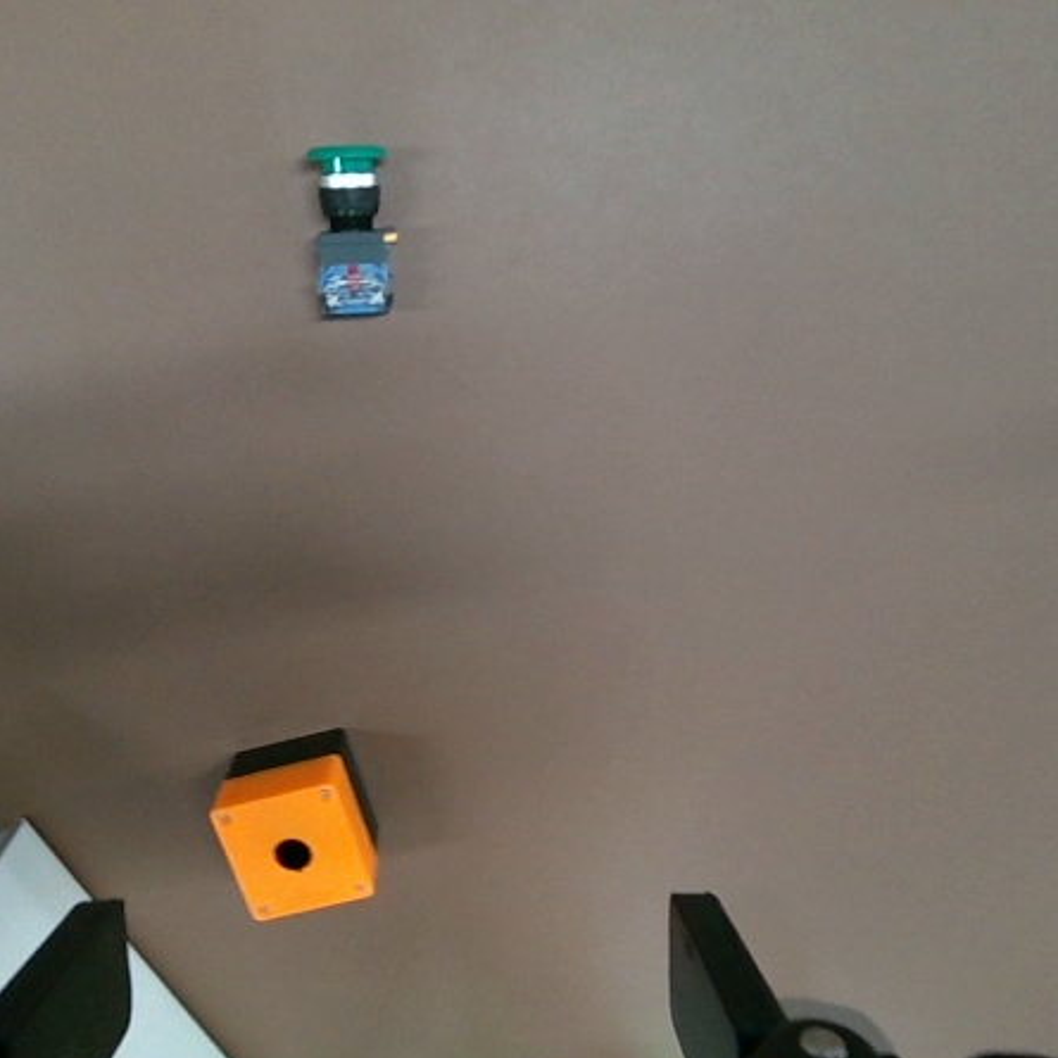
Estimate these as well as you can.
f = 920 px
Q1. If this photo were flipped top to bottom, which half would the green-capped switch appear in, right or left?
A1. left

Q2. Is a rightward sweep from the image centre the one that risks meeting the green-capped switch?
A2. no

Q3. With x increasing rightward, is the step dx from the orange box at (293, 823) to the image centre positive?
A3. yes

